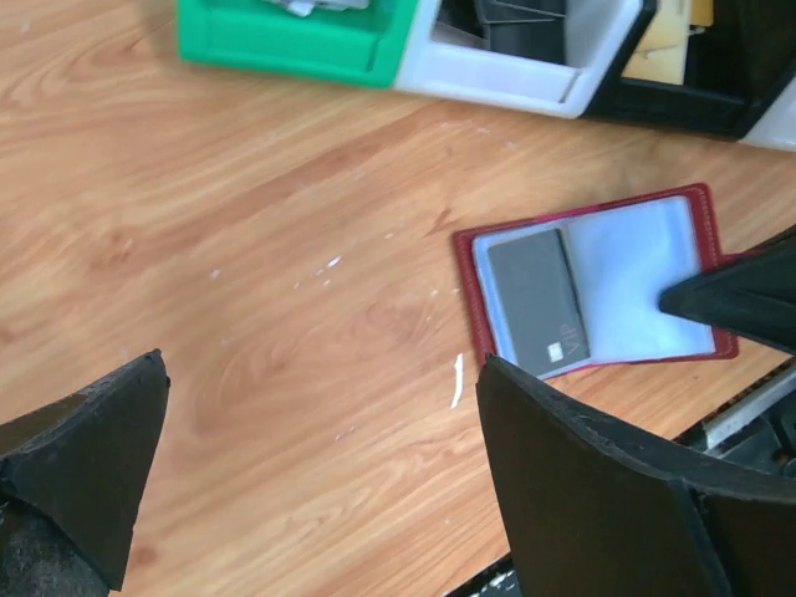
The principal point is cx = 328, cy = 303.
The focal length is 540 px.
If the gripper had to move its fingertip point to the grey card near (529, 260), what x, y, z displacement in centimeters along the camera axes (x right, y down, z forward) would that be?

(12.7, -4.4, 18.5)

